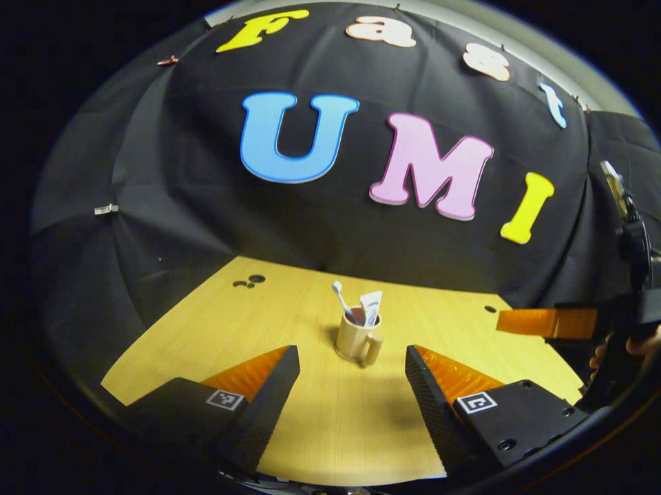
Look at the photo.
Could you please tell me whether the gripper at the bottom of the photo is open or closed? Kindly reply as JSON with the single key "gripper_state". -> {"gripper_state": "open"}
how far away is the white toothpaste tube seen at 369,306 from the camera in this shot
Report lengths in inches. Use a full sentence. -> The depth of the white toothpaste tube seen at 369,306 is 14.0 inches.
What's the range from the camera to the spot at pixel 426,130 (inches)? Use a full sentence. -> From the viewpoint of this photo, the spot at pixel 426,130 is 20.2 inches away.
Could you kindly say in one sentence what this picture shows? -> A gripper is facing a mug holding a toothbrush and a tube on a light wooden table, with colourful letters on a black cloth backdrop behind it.
Of the pale wooden worktop seen at 301,412 and the side handle seen at 374,349, which is a longer way from the camera? Use a full sentence. -> Between the pale wooden worktop seen at 301,412 and the side handle seen at 374,349, the more distant from the lens is the side handle.
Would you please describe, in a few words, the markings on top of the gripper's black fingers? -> Black-and-white square markers
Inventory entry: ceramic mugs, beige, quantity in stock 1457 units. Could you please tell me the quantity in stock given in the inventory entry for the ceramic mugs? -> 1457 units
Now find how far the pale wooden worktop seen at 301,412 is from the white toothpaste tube seen at 369,306. Report lengths in inches. Use a full sentence. -> Measured point to point, the white toothpaste tube seen at 369,306 and the pale wooden worktop seen at 301,412 are 9.5 inches apart.
